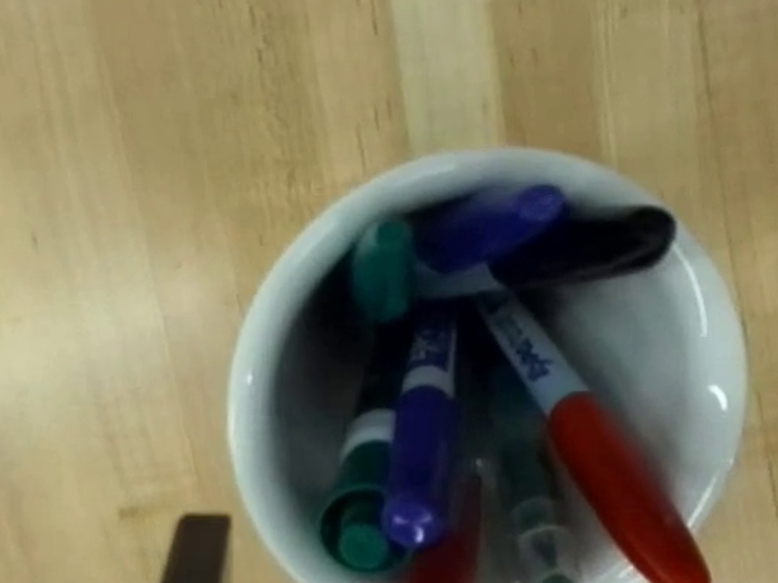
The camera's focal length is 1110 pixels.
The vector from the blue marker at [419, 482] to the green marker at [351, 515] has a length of 1.6 centimeters.
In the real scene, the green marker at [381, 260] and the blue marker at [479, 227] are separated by 1.8 centimeters, point to point.
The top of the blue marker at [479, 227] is 13.4 centimeters above the table.
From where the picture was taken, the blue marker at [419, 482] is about 17.6 centimeters away.
